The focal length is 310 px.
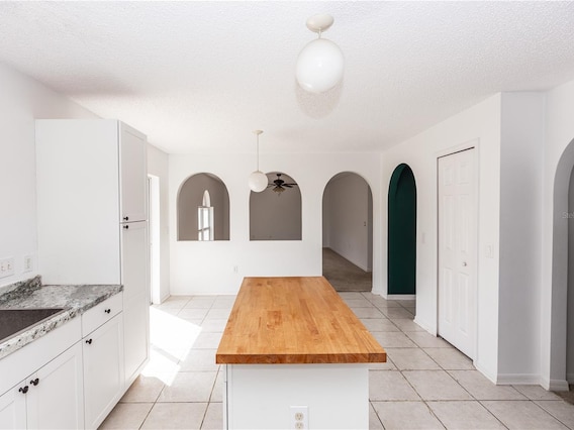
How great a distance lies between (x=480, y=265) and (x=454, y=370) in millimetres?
1017

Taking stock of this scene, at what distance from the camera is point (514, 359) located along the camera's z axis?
2.77 meters

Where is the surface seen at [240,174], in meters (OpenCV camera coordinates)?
(-0.83, -0.72, 5.40)

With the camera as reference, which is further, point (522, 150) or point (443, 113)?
point (443, 113)

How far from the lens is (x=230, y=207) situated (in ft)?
17.9

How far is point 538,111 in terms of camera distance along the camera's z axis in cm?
273

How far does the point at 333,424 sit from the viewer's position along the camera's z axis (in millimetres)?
1478

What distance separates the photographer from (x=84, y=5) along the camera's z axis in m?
1.45

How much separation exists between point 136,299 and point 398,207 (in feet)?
13.5

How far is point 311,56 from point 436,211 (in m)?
3.07

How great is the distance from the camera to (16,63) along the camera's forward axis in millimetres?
1999

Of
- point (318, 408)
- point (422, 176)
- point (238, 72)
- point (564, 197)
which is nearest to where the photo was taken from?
point (318, 408)

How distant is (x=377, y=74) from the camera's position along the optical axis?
89.9 inches

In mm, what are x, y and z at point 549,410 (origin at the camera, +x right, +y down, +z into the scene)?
(1972, 1475, 2424)

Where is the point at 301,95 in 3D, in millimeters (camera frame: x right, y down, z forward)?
(122, -1030, 2677)

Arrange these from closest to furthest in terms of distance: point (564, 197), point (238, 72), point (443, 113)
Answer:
point (238, 72) → point (564, 197) → point (443, 113)

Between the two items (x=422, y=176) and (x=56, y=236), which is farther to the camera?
(x=422, y=176)

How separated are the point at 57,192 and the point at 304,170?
12.7ft

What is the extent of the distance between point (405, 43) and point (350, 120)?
162 centimetres

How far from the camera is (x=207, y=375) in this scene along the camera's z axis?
2.81 meters

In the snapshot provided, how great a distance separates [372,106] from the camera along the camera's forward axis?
3.03 metres

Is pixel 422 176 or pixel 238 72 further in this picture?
pixel 422 176

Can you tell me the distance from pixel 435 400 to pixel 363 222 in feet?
19.9
